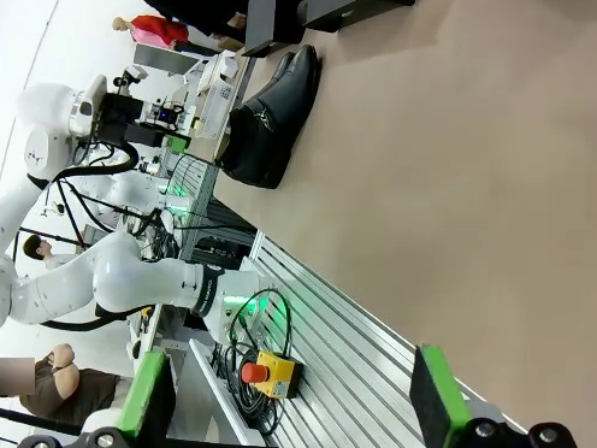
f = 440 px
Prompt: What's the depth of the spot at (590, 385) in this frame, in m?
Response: Looks like 0.226 m.

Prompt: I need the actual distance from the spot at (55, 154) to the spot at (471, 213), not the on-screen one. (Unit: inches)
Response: ~27.0 in

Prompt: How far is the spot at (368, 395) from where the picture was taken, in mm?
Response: Maybe 611 mm.

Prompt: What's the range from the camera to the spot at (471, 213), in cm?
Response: Maybe 36.9 cm.

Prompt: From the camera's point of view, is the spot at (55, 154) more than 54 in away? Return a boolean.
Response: false

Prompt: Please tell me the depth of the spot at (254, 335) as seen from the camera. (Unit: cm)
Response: Somewhere near 99.2 cm.

